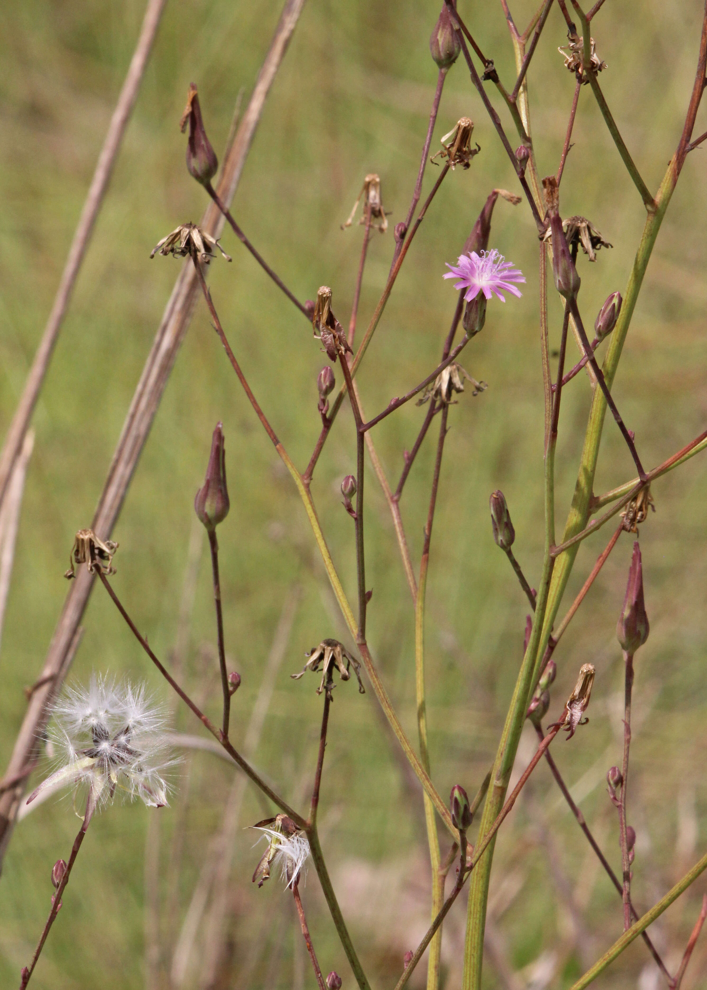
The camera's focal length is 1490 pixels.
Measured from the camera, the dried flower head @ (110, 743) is 23.2 cm away.
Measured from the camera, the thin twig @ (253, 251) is 22.2 cm away.
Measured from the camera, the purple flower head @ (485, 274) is 22.6 cm away.
